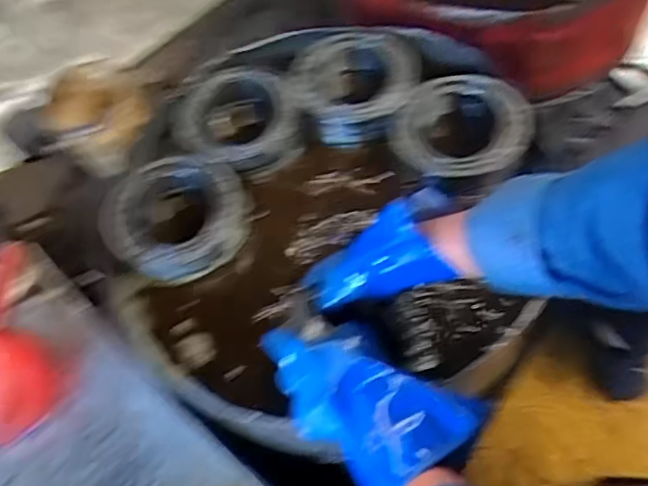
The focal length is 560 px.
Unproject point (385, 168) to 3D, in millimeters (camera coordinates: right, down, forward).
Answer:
(78, -94, 705)

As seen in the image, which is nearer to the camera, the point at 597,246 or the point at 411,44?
the point at 597,246

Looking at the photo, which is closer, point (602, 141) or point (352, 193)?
point (352, 193)

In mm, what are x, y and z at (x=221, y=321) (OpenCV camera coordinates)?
(-121, 92, 656)

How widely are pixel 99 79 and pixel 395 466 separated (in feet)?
2.821

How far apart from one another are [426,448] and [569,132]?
74.6 cm

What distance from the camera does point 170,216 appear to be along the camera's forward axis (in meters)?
0.761

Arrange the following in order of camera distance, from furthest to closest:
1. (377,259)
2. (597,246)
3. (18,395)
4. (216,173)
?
(18,395) → (216,173) → (377,259) → (597,246)

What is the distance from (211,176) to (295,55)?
0.213 m

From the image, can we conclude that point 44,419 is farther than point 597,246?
Yes

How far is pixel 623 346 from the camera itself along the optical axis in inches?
30.54

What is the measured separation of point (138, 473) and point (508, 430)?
53.1 centimetres

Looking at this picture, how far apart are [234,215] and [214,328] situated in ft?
0.462

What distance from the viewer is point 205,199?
2.448 ft

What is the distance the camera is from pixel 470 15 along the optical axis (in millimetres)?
716

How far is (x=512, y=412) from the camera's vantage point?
32.69 inches

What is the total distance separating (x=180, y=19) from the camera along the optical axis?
120.2cm

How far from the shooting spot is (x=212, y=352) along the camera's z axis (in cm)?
63.3

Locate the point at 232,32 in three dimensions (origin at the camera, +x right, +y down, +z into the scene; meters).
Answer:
(-0.188, -0.433, 1.149)

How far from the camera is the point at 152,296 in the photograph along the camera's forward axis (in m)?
0.672

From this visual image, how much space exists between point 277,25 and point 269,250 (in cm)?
67.2

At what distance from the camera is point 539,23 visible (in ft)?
2.381

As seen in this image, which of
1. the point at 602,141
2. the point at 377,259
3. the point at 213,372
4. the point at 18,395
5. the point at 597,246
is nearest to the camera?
the point at 597,246
